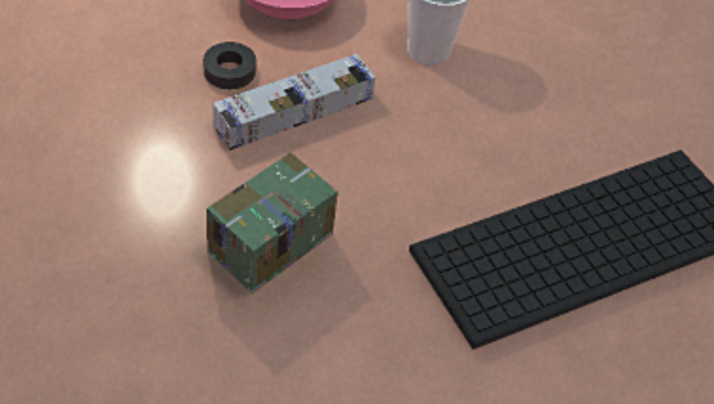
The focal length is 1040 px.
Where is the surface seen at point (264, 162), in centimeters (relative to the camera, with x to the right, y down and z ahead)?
(-10.6, -4.5, 118.0)

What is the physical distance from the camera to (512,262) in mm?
1103

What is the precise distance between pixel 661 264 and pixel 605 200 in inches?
3.66

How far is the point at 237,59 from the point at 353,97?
0.511 feet

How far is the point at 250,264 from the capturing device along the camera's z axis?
3.378 feet

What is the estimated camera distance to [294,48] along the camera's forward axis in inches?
51.36

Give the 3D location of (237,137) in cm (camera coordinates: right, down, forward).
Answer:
(-13.6, -7.3, 117.5)

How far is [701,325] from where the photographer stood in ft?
3.601

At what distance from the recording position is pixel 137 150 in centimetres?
117.2

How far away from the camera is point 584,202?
1165 mm

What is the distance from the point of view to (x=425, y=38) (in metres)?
1.269

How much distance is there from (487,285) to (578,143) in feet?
0.839

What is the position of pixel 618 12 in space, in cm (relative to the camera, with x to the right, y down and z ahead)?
(34.7, -25.3, 140.5)

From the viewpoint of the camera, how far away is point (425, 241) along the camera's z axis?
1.112 m

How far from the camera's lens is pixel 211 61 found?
1249mm
